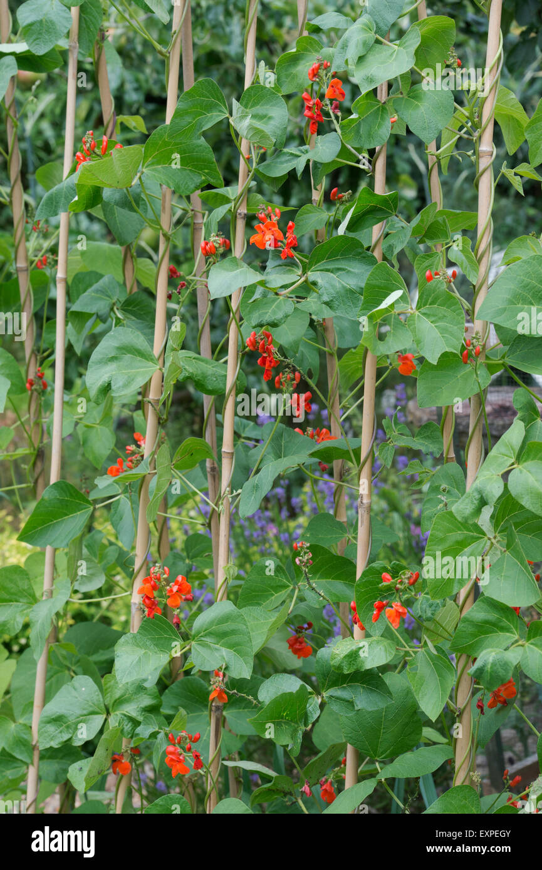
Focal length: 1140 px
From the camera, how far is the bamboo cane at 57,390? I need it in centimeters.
It's 203.5 cm away.

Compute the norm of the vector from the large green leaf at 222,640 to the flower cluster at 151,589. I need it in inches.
Straight line: 5.6 in.

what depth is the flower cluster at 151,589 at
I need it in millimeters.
The camera is 1795 mm from the flower cluster at 151,589.

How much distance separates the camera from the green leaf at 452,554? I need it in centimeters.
Its depth is about 160.9 cm.

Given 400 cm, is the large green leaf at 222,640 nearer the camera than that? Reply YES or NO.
YES.

